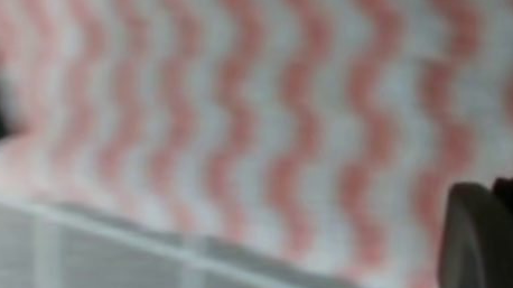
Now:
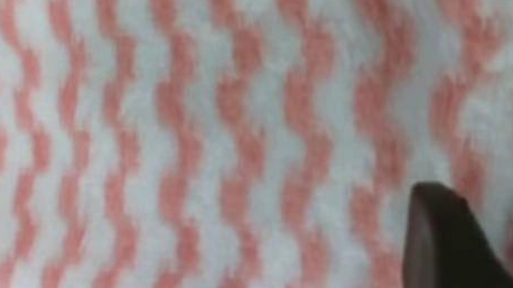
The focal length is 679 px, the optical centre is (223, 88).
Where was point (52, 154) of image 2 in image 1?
[99, 38]
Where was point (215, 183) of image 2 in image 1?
[271, 62]
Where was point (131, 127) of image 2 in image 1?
[185, 7]
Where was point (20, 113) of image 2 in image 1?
out of view
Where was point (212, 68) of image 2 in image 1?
out of view
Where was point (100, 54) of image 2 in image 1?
out of view
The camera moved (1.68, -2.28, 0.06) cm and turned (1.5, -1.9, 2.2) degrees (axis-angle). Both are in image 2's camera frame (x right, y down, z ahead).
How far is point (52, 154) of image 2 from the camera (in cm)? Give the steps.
Same point in image 1: (99, 38)
Lens distortion: small
Without the rotation = (99, 38) rotated by (-1.5, 1.9, -2.2) degrees = (121, 60)
Parallax in y = 60 - 154 = -94 px
Pixels from centre = 60 - 88 = -28 px
Depth = (focal length * move down - pixels from centre * move ahead) / parallax = (679 * (-2.28) - (-28) * 0.06) / (-94) = (-1548.12 - (-1.68)) / (-94) = -1546.44 / (-94) = 16.5 cm
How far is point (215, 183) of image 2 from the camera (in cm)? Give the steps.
Same point in image 1: (271, 62)
Lens distortion: small
Without the rotation = (271, 62) rotated by (-1.5, 1.9, -2.2) degrees = (293, 77)
Parallax in y = 77 - 183 = -106 px
Pixels from centre = 77 - 88 = -11 px
Depth = (focal length * move down - pixels from centre * move ahead) / parallax = (679 * (-2.28) - (-11) * 0.06) / (-106) = (-1548.12 - (-0.66)) / (-106) = -1547.46 / (-106) = 14.6 cm
